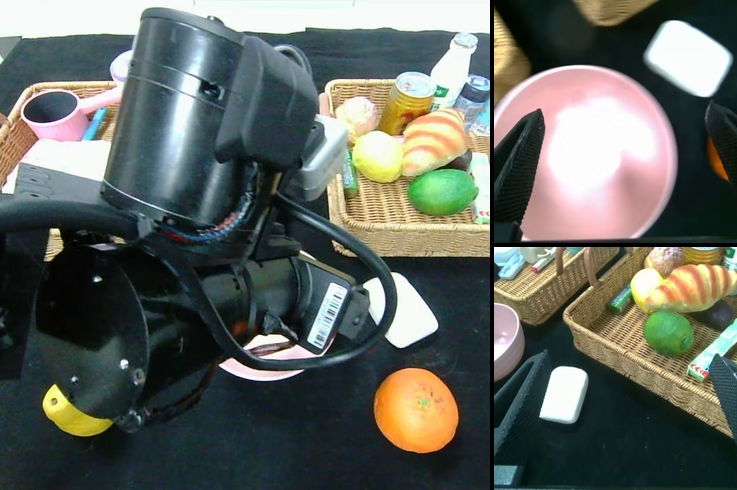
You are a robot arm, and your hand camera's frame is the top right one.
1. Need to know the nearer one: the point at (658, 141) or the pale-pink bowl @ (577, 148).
The point at (658, 141).
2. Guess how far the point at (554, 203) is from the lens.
Roughly 20 cm.
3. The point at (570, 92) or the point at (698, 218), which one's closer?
The point at (570, 92).
